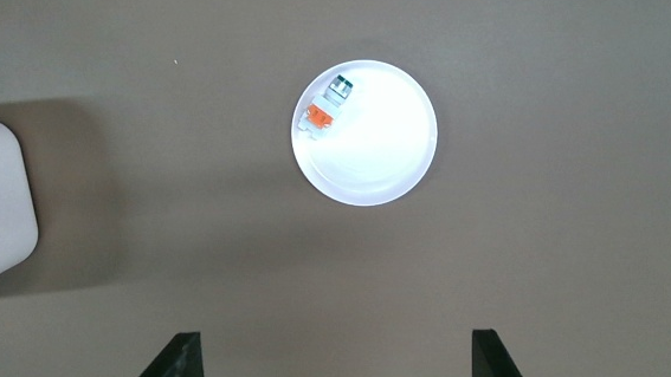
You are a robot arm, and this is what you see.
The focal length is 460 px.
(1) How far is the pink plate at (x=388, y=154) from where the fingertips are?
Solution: 446 millimeters
